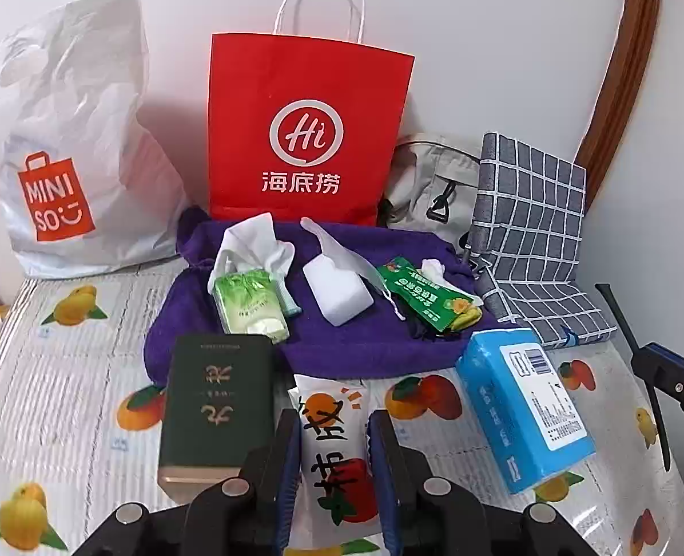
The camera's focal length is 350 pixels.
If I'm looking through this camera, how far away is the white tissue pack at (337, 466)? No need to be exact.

102 millimetres

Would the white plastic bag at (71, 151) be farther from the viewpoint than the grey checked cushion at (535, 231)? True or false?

False

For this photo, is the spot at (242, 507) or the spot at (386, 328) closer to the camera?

The spot at (242, 507)

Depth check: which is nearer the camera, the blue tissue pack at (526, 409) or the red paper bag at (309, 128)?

The blue tissue pack

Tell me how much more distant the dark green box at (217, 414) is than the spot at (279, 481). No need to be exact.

134 millimetres

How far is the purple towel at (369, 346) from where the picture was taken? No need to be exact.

313 millimetres

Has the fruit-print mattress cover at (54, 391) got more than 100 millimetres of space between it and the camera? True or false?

True

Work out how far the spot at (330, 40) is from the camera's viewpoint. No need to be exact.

323 millimetres

